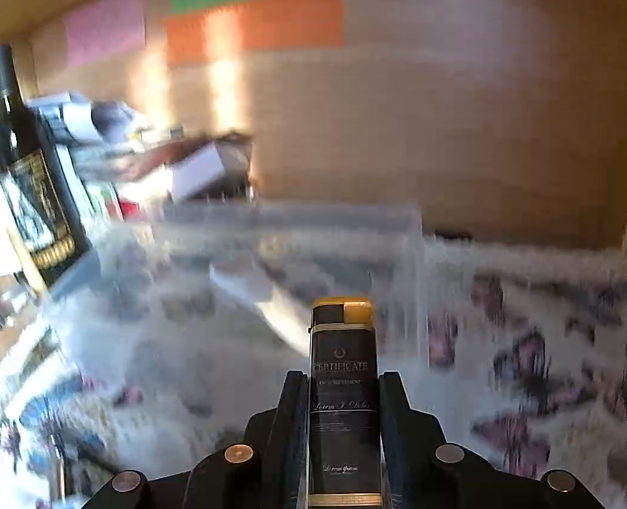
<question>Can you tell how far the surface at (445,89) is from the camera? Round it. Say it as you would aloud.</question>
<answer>Thirty-three centimetres</answer>
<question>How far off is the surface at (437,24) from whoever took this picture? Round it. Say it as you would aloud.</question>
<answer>Twenty-nine centimetres</answer>
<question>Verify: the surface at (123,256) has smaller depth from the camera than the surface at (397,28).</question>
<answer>No</answer>
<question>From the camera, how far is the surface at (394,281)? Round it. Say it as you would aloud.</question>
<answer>Thirty-one centimetres</answer>
